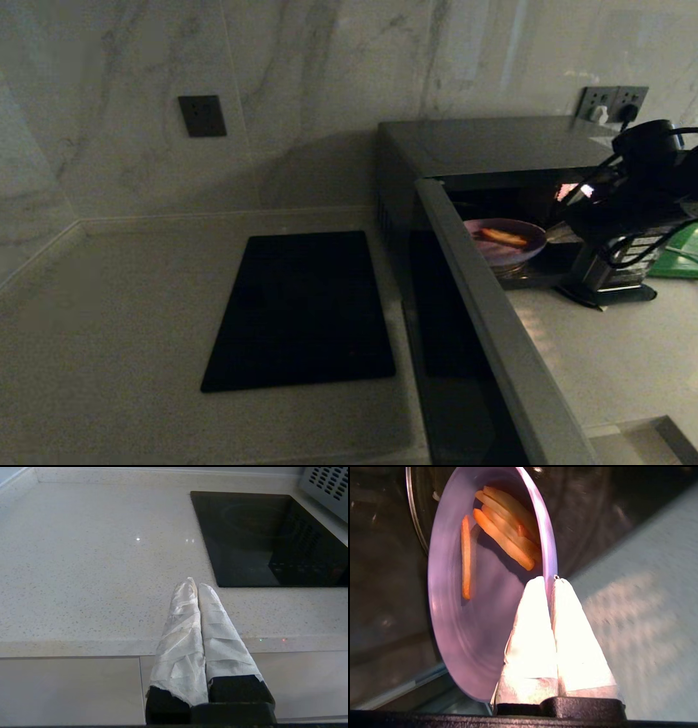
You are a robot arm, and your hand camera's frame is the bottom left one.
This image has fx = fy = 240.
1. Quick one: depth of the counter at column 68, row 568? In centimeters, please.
40.4
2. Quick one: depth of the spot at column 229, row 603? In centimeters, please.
36.2
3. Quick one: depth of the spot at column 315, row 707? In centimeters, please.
45.7
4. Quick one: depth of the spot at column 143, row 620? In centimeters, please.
32.8
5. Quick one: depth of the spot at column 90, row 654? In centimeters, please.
31.0
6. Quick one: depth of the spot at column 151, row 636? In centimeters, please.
30.7
